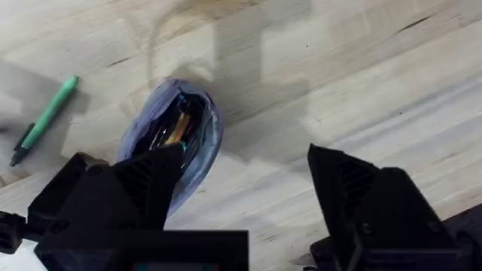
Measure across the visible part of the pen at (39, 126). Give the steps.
True size: about 14.6 cm
Edges: (9, 164), (78, 77)
Apparent size = sqrt((78 - 9)^2 + (164 - 77)^2) = 111 px
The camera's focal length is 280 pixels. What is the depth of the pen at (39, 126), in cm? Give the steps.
Depth = focal length * true size / apparent size = 280 * 14.6 / 111 = 36.8 cm
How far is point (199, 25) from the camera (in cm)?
35.1
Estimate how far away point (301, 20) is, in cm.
36.6
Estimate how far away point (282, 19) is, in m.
0.363
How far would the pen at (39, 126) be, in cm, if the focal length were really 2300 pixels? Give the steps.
Depth = focal length * true size / apparent size = 2300 * 14.6 / 111 = 302.5 cm
